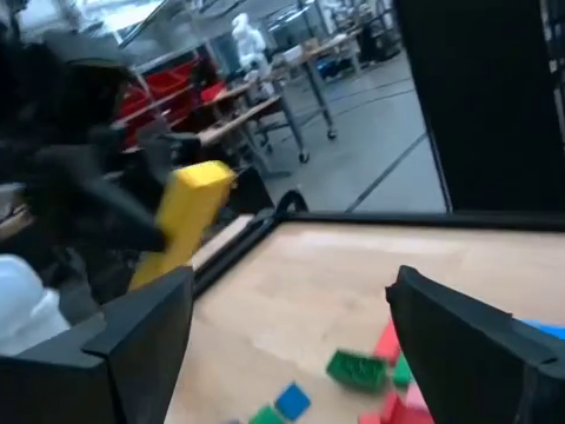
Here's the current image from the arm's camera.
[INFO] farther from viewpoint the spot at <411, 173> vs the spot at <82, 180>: the spot at <411, 173>
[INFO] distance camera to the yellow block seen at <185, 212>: 7.5 in
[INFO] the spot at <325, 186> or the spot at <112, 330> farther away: the spot at <325, 186>
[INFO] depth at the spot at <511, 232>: 20.7 in
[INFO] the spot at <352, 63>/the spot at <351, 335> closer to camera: the spot at <351, 335>
